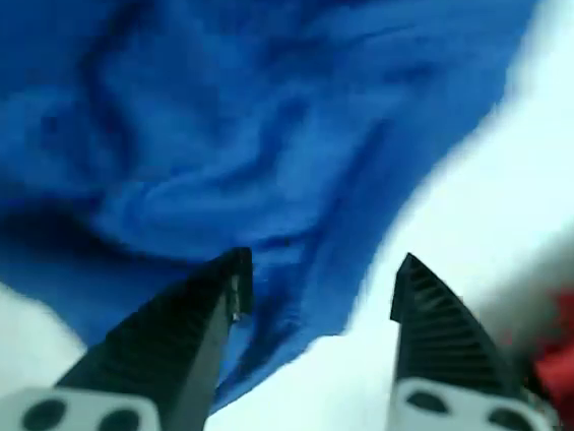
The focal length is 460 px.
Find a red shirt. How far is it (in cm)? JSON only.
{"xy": [563, 362], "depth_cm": 17.0}
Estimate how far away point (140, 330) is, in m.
0.098
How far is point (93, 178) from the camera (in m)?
0.166
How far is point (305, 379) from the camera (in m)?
0.198
